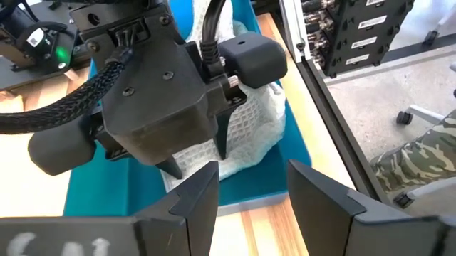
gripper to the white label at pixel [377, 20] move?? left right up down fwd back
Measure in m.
0.243 m right / 0.099 m up / 0.338 m forward

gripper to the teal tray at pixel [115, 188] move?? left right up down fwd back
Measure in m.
0.129 m left / 0.081 m down / 0.104 m forward

